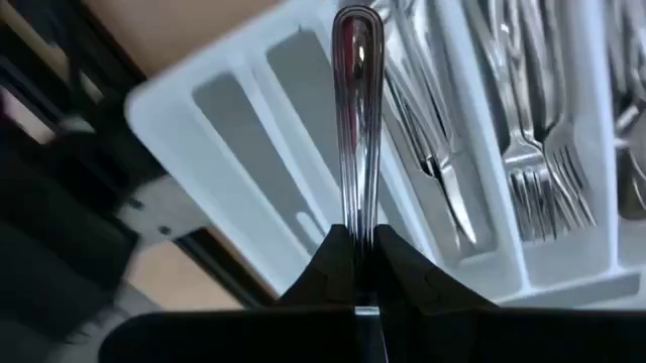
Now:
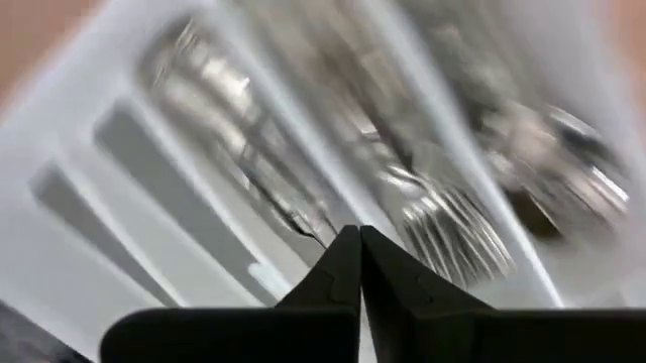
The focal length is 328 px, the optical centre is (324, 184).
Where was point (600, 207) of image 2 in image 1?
out of view
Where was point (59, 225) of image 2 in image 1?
[211, 127]
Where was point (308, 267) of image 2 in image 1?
[418, 199]
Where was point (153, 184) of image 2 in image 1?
[311, 106]
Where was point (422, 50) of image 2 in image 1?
[602, 35]
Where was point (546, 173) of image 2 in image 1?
out of view
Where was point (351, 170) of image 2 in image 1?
[492, 127]
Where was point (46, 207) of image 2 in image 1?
[206, 109]
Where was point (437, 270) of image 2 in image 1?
[526, 219]
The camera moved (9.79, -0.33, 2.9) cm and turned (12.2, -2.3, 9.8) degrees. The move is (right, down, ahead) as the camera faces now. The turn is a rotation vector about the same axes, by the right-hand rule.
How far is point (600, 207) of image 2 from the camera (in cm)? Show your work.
In image 1: out of view, so can't triangulate
Estimated depth ≈ 17.4 cm
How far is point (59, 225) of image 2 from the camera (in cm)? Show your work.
In image 1: (211, 127)
Lens distortion: small
Corrected for the turn = (211, 127) rotated by (-12.2, 2.3, -9.8) degrees = (224, 216)
Parallax in x = 224 - 59 = 165 px
Pixels from centre = 224 - 324 = -100 px
Depth = (focal length · move right - pixels from centre · move ahead) / parallax = (328 · 9.79 - (-100) · 2.9) / 165 = (3211.12 - (-290)) / 165 = 3501.12 / 165 = 21.2 cm
